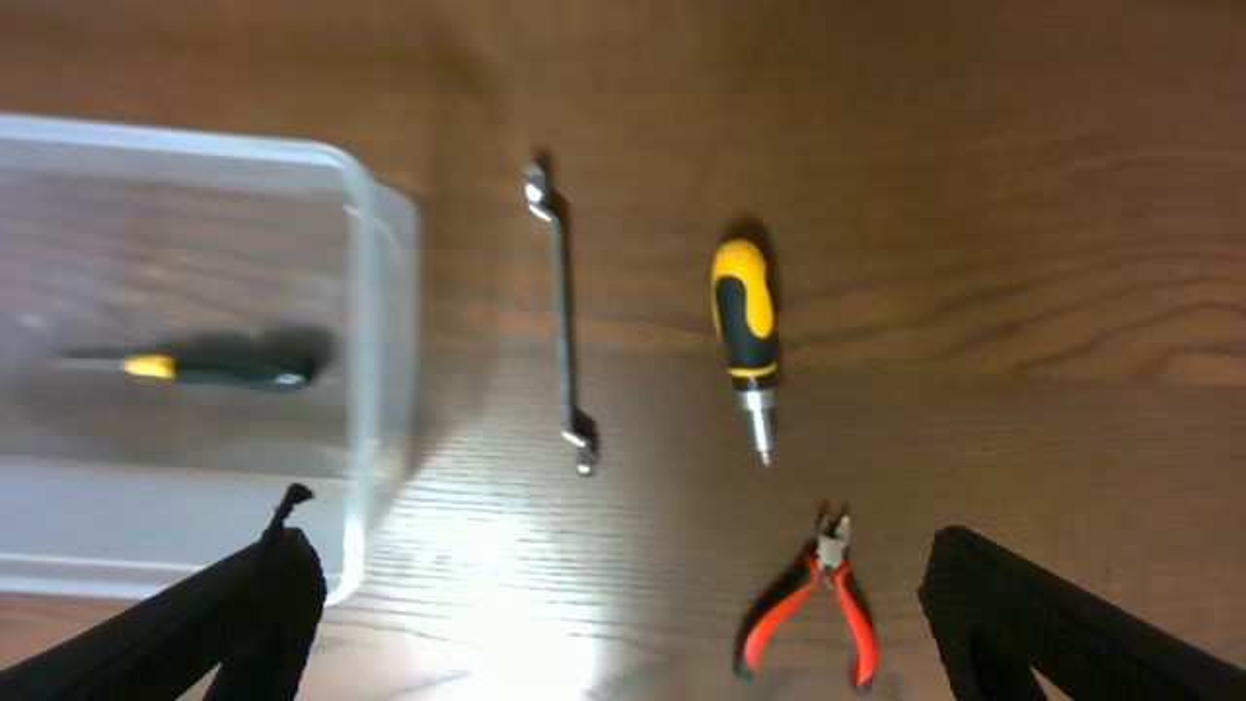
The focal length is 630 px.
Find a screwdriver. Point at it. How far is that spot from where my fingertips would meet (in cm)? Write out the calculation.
Where the fingertips would meet: pixel (615, 579), depth ~ 9.5 cm
Screwdriver: pixel (742, 304), depth ~ 30.9 cm
Ahead = object depth - fingertip depth = 30.9 - 9.5 = 21.4 cm
Right of the fingertips ~ 6.1 cm
Down from the fingertips ~ -5.6 cm
Distance = sqrt(ahead**2 + right**2 + down**2) = sqrt(21.4**2 + 6.1**2 + (-5.6)**2) = 22.9 cm
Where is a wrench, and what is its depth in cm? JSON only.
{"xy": [538, 193], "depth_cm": 32.8}
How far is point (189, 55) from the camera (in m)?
0.32
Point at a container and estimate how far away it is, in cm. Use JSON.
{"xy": [183, 234], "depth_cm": 33.4}
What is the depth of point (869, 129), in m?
0.32
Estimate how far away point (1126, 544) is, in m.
0.36
